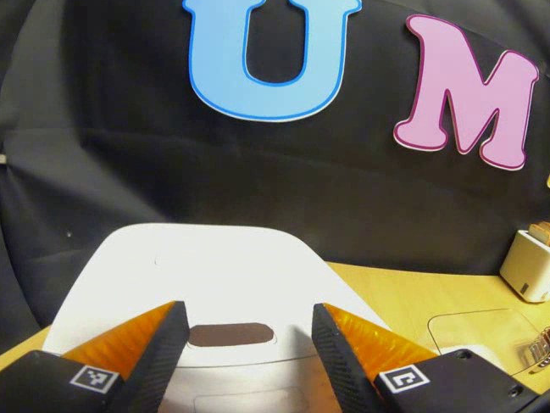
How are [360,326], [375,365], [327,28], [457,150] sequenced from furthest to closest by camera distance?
[457,150] → [327,28] → [360,326] → [375,365]

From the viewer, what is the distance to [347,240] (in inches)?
23.43

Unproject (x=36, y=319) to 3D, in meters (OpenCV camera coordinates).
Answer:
(-0.620, 0.357, 0.448)

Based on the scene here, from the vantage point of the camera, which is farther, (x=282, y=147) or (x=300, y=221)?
(x=300, y=221)

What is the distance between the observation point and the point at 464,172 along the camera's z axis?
47.3 cm

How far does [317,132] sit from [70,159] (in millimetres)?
585

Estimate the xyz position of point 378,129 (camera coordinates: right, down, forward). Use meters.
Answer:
(0.195, -0.159, 0.460)

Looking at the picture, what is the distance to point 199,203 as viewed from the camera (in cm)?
58.3

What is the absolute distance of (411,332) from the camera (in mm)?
410

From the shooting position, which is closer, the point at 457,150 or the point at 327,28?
the point at 327,28

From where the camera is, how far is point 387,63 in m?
0.395

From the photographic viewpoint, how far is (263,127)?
1.581 ft

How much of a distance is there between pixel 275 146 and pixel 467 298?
615mm

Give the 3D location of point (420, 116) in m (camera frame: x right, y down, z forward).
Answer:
(0.278, -0.186, 0.431)

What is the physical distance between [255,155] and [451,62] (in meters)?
0.450

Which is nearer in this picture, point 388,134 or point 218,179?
point 388,134

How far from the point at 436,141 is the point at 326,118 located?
228mm

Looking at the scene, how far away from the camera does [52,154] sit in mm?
484

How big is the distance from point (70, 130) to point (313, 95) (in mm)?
579

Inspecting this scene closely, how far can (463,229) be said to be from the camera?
1.793ft

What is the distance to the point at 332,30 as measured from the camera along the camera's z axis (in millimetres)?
376

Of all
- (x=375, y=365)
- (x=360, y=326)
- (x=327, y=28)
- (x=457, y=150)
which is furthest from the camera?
(x=457, y=150)

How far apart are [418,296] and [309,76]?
1.834ft
